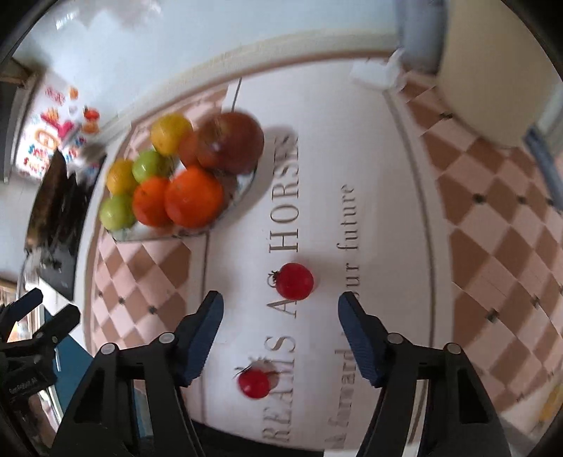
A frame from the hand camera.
Question: What's the camera's distance to the spot at x=175, y=135?
Answer: 0.221 meters.

Question: Find the depth of the spot at x=239, y=122.
Answer: 0.160 meters.

Question: How far into the scene is the spot at x=350, y=58, counting from the camera?
Answer: 0.255 meters.

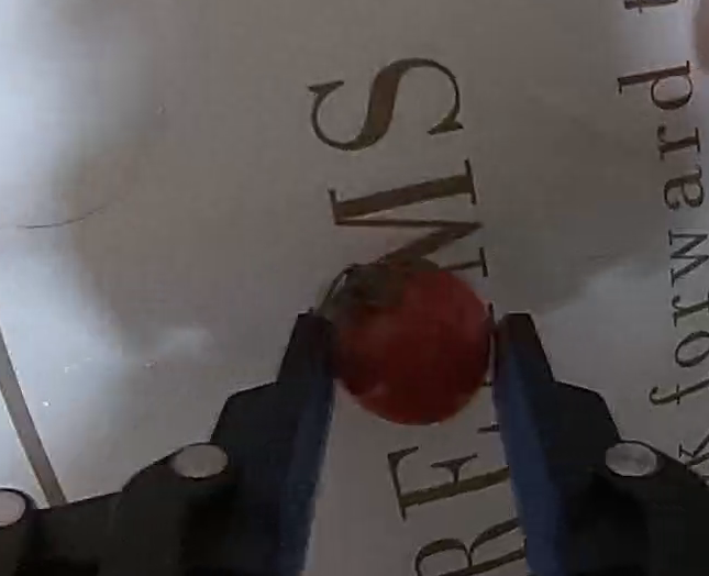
Question: What's the camera's distance to the spot at x=301, y=462?
Answer: 0.092 meters.

Question: Find the depth of the spot at x=48, y=121.
Answer: 0.115 meters.

Question: How far into the scene is the spot at x=562, y=172, counting from the camera?
Answer: 0.133 meters.

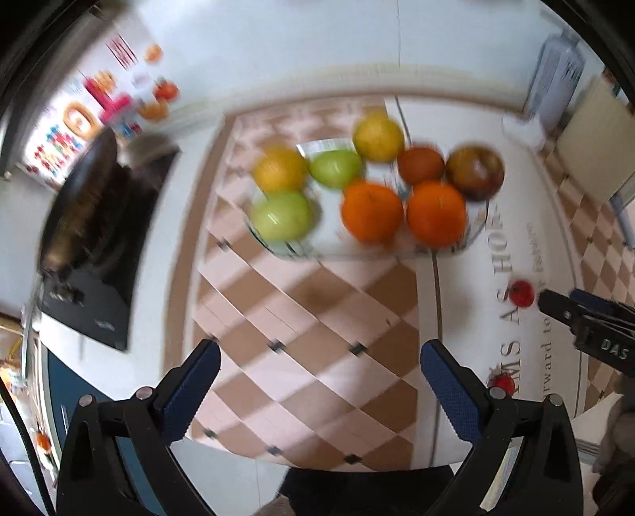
Question: What's the camera's distance to the spot at x=157, y=341?
Answer: 0.275 meters.

Question: Find the depth of the spot at x=205, y=81.
Answer: 0.322 meters.

Question: How far into the scene is the spot at x=284, y=96, counting from the camera?
Answer: 0.372 meters.

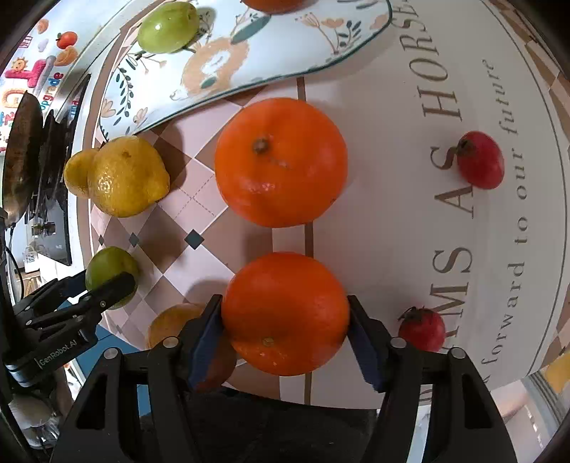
Question: What's the camera's distance to the spot at x=406, y=199?
Answer: 0.106 meters.

Question: Find the depth of the spot at x=155, y=296.
Answer: 0.177 meters.

Question: How far into the scene is the spot at x=437, y=274, counting from the camera?
Answer: 0.105 meters.

